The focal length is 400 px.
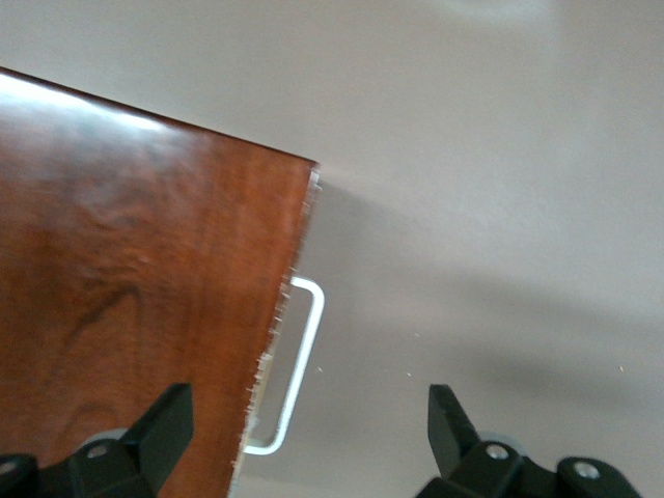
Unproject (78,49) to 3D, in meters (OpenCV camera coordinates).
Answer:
(-0.276, -0.219, 0.428)

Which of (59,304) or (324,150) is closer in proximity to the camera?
(59,304)

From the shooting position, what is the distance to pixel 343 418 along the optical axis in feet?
1.754

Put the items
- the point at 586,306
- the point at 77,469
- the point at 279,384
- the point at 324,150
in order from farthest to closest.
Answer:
the point at 586,306 > the point at 279,384 > the point at 324,150 > the point at 77,469

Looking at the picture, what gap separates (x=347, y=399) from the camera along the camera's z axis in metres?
0.531

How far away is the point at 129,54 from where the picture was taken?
43.4 centimetres

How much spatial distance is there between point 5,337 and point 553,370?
61.4 centimetres

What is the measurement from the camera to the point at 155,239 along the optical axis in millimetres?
266

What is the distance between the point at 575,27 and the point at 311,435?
0.614 metres

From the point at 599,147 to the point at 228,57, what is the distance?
0.474 m

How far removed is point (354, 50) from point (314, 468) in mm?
534

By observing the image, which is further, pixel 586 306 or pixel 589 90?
pixel 586 306

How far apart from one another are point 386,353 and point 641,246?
381mm

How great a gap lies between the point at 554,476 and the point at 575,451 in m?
0.616

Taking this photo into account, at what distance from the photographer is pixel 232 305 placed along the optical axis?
0.920 ft

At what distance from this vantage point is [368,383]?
0.531 meters

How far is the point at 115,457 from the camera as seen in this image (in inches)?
3.99

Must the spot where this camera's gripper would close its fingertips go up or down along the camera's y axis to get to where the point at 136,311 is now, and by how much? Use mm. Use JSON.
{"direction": "up", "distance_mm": 23}

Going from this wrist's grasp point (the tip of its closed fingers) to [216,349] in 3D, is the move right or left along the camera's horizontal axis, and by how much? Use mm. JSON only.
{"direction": "left", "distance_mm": 74}

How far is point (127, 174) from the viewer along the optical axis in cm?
25.8

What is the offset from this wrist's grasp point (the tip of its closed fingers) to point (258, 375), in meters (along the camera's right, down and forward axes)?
(-0.045, 0.026, 0.127)

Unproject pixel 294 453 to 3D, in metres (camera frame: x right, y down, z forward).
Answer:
(-0.055, 0.268, 0.534)

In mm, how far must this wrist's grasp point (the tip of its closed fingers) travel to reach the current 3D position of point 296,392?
378

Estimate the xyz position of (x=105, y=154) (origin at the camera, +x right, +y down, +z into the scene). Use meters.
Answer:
(-0.147, -0.063, 0.254)

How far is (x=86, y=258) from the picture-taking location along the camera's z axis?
0.263 metres

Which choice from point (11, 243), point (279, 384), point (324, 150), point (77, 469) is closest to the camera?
point (77, 469)
